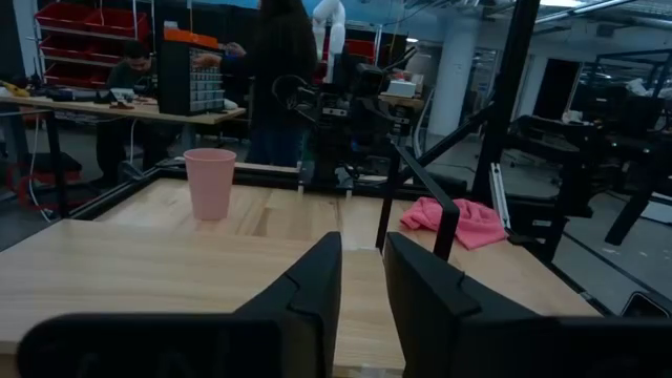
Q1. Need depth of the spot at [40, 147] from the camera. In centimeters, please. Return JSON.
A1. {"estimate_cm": 269.1}

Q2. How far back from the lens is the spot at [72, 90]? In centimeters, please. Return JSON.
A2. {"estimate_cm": 216.3}

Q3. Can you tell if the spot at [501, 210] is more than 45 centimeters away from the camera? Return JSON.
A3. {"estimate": true}

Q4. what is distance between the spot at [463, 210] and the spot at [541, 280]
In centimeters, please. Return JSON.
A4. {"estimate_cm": 19.9}

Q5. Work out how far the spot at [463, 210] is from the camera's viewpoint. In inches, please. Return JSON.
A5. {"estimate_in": 26.4}

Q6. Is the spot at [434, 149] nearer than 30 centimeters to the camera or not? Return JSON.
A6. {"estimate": false}

